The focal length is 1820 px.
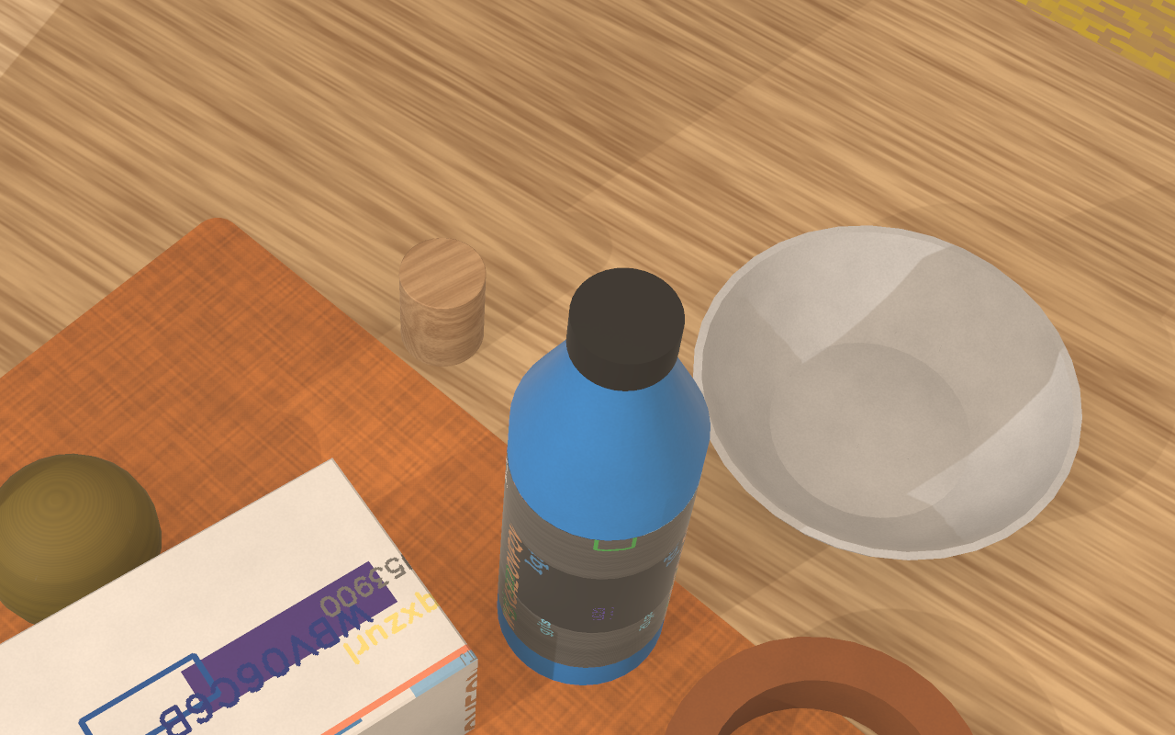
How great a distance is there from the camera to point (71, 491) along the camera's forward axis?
1.855 ft

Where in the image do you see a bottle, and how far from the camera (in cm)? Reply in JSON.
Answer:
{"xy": [600, 483], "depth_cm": 49.4}

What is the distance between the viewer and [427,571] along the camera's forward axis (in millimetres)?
622

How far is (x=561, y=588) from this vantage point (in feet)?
1.788

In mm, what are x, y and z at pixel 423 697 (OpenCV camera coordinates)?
(-49, 98, 540)

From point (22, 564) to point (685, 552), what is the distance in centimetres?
22.0

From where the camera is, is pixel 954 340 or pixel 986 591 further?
pixel 954 340

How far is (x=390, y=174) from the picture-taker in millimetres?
712

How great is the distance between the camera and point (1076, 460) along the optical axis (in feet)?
2.177

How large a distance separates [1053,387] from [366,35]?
31.1 centimetres

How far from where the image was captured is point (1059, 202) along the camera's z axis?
0.728 m

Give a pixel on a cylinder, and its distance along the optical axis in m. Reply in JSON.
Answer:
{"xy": [442, 301], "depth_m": 0.635}

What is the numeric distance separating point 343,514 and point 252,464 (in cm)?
8.5

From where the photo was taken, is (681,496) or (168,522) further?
(168,522)

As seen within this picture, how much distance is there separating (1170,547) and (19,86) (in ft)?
1.551

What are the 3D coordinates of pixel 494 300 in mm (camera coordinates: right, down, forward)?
(-35, -25, 683)

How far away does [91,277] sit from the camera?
676mm

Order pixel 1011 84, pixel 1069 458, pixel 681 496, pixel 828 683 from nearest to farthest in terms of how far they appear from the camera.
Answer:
pixel 681 496, pixel 828 683, pixel 1069 458, pixel 1011 84

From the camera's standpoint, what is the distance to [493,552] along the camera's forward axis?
0.627m
